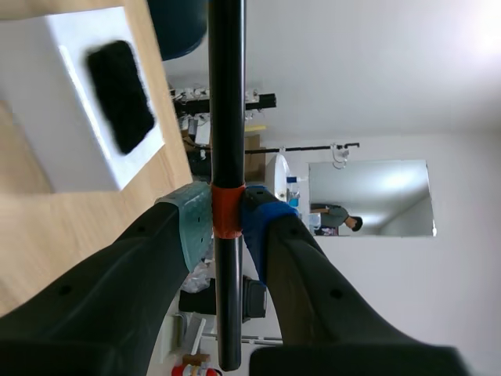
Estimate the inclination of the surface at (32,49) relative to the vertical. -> 0 degrees
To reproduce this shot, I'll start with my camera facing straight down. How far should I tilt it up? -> 78 degrees
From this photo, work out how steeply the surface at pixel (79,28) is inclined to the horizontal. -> 1 degree
